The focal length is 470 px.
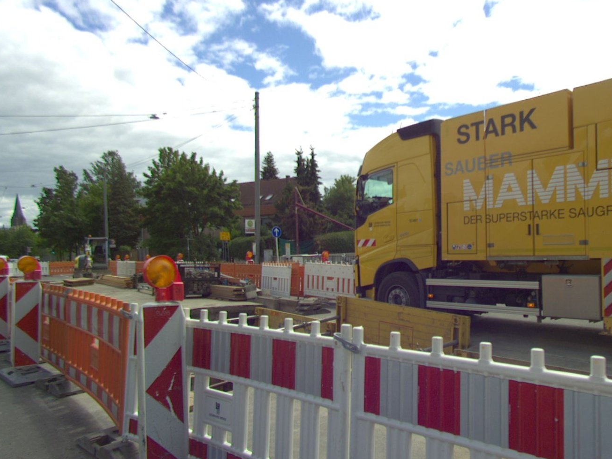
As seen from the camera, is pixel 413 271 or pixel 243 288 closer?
pixel 413 271

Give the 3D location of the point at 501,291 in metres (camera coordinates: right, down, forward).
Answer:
(3.32, 1.02, 7.64)

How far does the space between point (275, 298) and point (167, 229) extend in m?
32.6

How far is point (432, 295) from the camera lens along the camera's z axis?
8.01 m

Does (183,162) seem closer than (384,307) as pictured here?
No

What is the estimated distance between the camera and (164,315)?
1047cm

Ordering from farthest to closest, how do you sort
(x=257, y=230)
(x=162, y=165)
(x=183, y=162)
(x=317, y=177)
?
(x=162, y=165), (x=183, y=162), (x=317, y=177), (x=257, y=230)

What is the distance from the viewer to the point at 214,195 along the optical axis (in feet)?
143

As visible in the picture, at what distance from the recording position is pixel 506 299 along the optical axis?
7.54 m

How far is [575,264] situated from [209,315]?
7734 mm

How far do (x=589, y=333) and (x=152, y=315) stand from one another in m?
8.61

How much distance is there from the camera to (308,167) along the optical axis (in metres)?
39.8

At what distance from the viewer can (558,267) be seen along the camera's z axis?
22.5 feet

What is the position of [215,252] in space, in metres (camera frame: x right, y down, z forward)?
(-8.46, 2.09, 45.21)

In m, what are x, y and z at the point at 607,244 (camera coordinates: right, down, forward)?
(3.98, 0.19, 5.81)

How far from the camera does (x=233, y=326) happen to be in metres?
11.3

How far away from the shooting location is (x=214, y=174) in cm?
4317

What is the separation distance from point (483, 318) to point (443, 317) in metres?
2.77

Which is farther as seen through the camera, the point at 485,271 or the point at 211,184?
the point at 211,184

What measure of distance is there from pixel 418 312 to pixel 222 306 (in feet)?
18.1

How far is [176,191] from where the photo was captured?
136 ft

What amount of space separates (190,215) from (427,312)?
39702 mm

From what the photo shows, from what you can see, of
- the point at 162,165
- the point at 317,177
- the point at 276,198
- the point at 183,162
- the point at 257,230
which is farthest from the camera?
the point at 276,198
